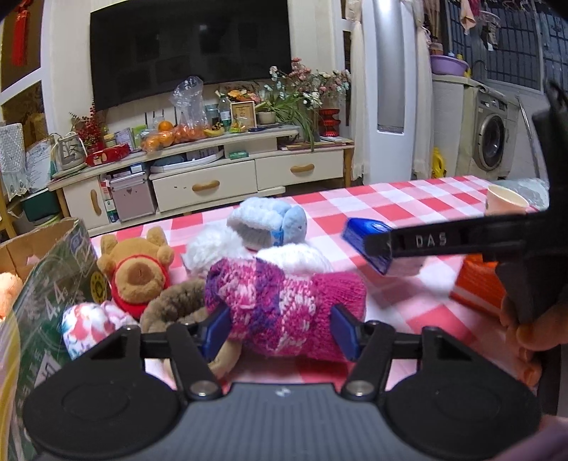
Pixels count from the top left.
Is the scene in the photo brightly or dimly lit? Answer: The scene is brightly lit.
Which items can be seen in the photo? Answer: The photo shows several plush toys, a checked cloth, a patterned box, a television, a cabinet, flowers, oranges and a washing machine.
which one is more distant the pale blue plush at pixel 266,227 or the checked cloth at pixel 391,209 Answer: checked cloth
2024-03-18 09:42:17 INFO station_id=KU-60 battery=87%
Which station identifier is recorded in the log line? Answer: The recorded station identifier is KU-60.
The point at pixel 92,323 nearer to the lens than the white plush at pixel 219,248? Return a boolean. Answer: true
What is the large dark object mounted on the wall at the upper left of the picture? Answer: It is a flat-screen television.
